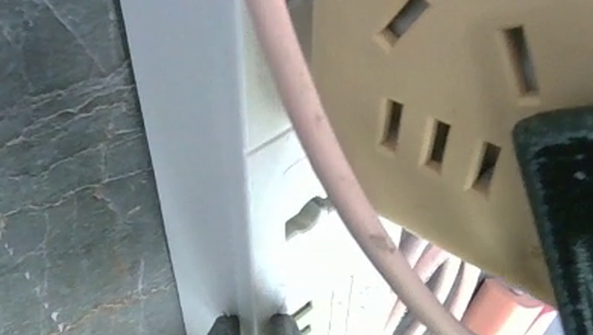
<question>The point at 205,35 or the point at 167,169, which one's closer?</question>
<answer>point at 205,35</answer>
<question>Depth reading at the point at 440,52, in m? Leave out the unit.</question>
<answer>0.075</answer>
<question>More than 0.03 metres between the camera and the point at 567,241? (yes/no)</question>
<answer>Yes</answer>
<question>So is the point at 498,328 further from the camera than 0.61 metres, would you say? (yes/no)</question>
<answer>No</answer>
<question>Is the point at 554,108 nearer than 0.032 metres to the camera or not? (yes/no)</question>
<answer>No</answer>
